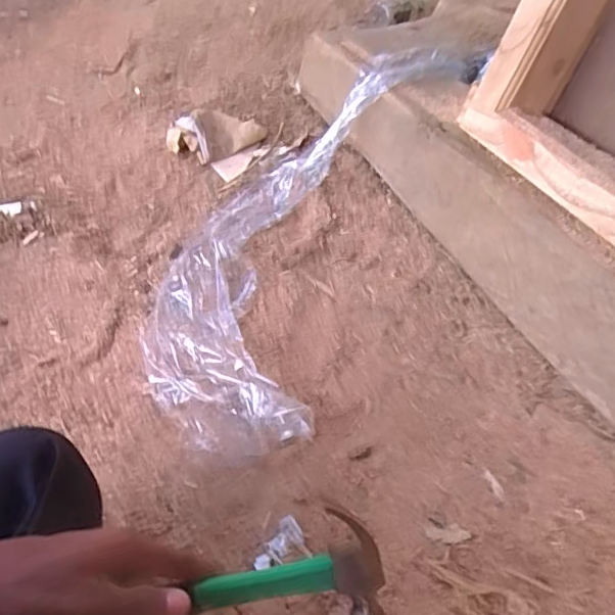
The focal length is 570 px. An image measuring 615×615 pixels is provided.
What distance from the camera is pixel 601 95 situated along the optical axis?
731 millimetres

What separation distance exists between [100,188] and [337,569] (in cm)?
81.6

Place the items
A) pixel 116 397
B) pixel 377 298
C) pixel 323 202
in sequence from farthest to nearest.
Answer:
pixel 323 202 → pixel 377 298 → pixel 116 397

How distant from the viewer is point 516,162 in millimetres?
704

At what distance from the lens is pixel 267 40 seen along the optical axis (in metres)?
1.305

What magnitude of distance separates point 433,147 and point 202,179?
0.407m

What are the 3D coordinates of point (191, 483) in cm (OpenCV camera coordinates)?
(-13.1, 19.9, 64.6)

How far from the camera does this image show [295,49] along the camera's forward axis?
125.4cm

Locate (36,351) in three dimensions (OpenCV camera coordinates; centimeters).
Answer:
(-36.8, 6.0, 77.9)

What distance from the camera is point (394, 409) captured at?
0.703m

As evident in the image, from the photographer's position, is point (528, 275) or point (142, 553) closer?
point (142, 553)

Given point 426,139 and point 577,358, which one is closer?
point 577,358

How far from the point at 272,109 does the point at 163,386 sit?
0.623 meters

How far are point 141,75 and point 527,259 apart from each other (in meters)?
0.937

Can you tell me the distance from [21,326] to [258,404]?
0.370 m

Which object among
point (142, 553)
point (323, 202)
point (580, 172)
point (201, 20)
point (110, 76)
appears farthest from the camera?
point (201, 20)

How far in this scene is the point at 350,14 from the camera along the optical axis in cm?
135.7

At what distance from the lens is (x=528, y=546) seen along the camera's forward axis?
1.946 feet

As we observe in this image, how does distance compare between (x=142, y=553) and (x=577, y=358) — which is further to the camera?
(x=577, y=358)

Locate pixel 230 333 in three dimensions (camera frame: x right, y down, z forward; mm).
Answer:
(-102, 35, 761)

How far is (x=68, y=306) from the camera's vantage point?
82.2 centimetres

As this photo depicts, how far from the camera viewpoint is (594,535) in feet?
1.943

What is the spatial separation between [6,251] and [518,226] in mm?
757
